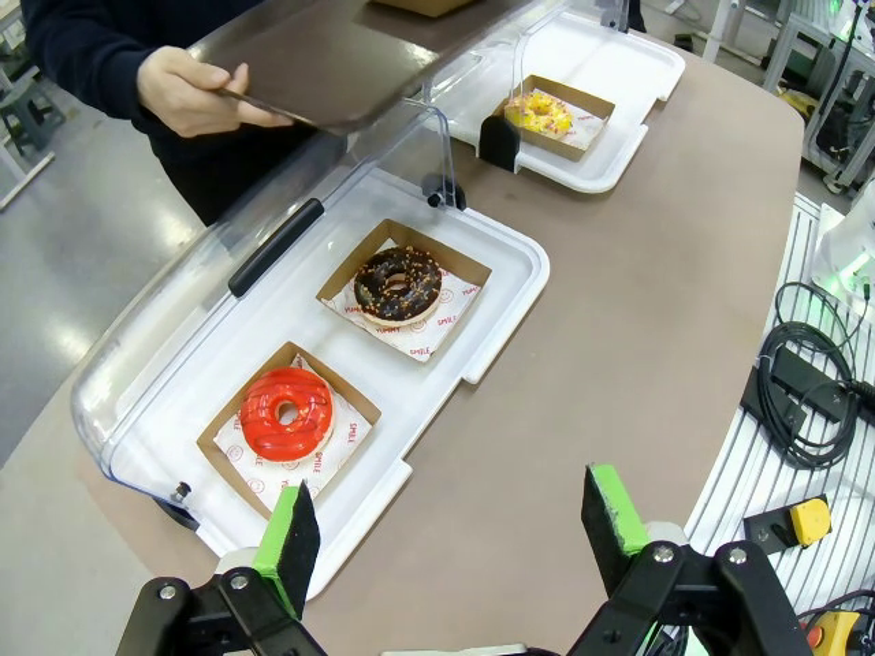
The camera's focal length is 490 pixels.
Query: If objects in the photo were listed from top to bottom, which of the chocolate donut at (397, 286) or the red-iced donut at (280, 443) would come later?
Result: the red-iced donut
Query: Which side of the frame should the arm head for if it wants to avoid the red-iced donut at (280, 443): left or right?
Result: right
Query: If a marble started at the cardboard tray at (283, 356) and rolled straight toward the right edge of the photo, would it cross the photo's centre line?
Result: yes
